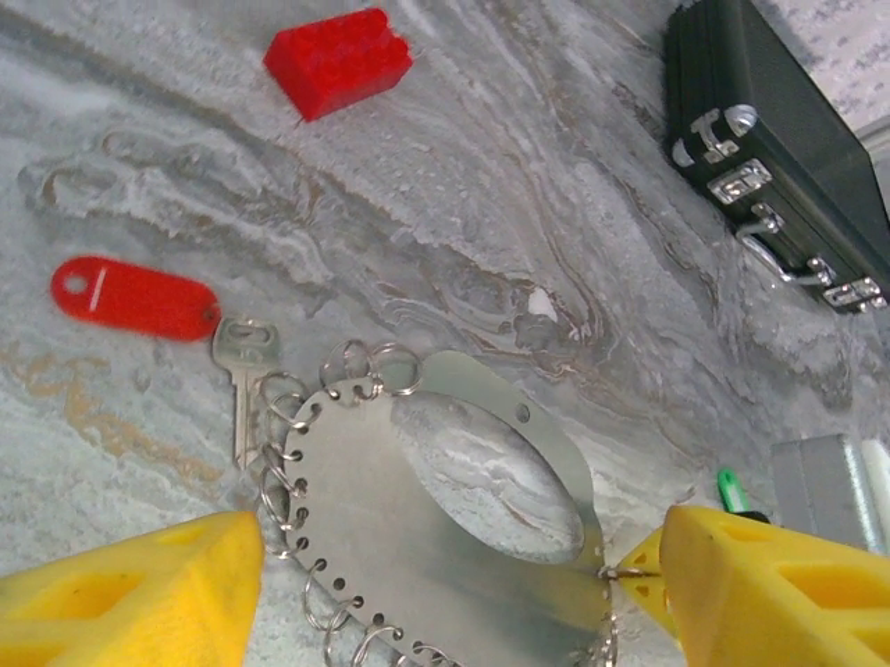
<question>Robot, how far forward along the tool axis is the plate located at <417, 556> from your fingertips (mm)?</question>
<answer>84 mm.</answer>
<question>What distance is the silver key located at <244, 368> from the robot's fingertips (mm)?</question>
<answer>126 mm.</answer>
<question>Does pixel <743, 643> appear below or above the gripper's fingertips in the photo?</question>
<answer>Below.</answer>
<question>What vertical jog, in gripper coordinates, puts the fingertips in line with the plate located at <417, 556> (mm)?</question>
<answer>97 mm down.</answer>
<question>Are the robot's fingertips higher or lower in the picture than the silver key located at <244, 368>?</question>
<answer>Lower.</answer>
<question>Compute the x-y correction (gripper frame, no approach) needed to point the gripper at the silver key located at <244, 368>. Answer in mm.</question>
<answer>76 mm left and 22 mm down.</answer>
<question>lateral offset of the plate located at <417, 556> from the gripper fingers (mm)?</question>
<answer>15 mm left.</answer>
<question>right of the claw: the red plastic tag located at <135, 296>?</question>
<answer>No.</answer>
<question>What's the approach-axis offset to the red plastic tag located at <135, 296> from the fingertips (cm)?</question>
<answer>9 cm.</answer>
